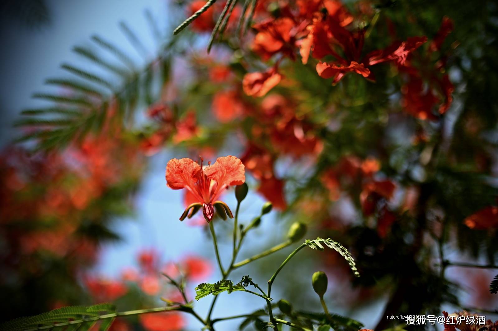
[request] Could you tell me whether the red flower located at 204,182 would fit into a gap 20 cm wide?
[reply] Yes
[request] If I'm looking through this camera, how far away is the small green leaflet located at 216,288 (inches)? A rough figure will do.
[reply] About 16 in
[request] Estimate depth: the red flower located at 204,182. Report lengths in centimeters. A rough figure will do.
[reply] About 45 cm
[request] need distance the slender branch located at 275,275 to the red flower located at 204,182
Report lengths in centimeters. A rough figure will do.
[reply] About 11 cm
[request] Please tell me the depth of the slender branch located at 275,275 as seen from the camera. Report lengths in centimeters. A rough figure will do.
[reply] About 39 cm
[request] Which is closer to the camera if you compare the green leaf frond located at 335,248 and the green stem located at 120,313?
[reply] The green leaf frond
